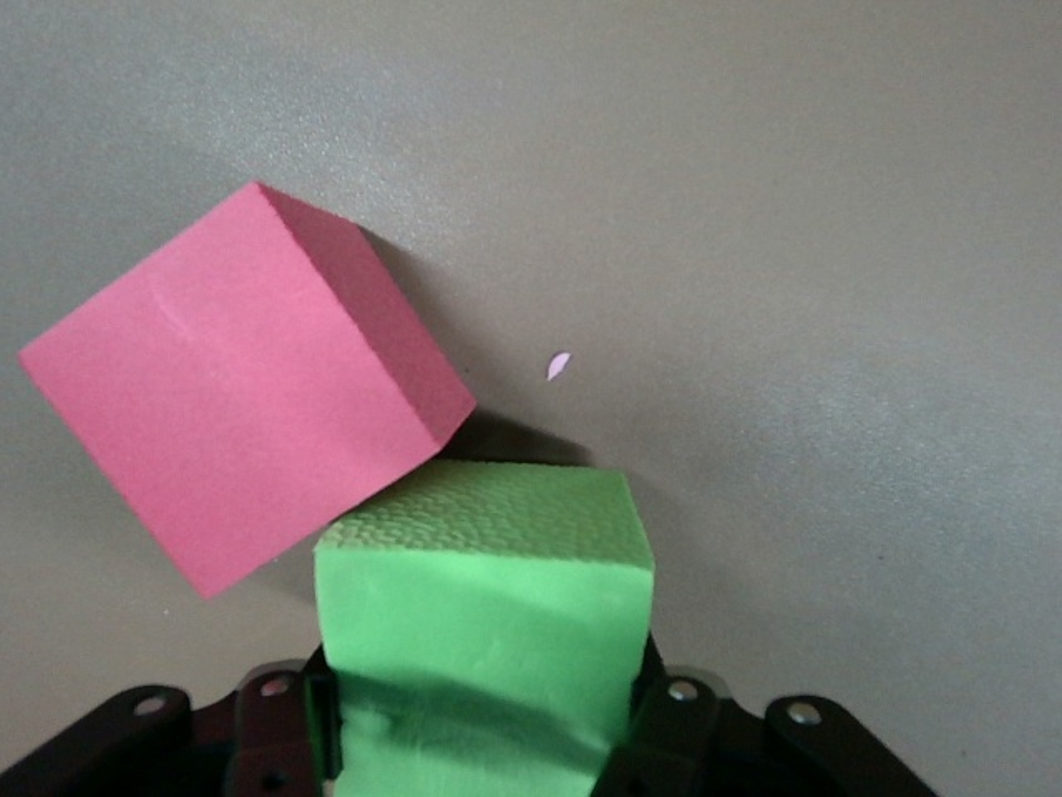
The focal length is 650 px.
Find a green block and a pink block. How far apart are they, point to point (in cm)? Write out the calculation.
Green block: at (485, 593), depth ≈ 11.2 cm
Pink block: at (253, 382), depth ≈ 12.0 cm
Difference in the image plane ≈ 5.7 cm
Depth difference = 12.0 - 11.2 = 0.8 cm
Distance = sqrt(difference in the image plane^2 + depth difference^2) = sqrt(5.7^2 + 0.8^2) = 5.8 cm
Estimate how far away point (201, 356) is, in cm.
11.9
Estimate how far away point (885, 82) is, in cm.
16.6
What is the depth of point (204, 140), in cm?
17.1
